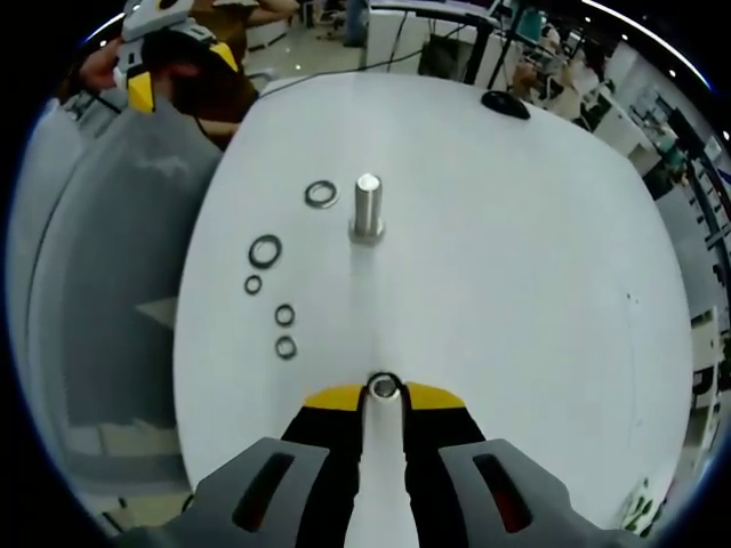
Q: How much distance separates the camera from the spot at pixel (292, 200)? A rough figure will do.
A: About 0.23 m.
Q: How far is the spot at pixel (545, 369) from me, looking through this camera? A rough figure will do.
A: About 0.18 m.
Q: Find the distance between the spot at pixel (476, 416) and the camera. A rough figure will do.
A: About 0.17 m.
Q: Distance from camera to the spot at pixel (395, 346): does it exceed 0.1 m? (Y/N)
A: Y.
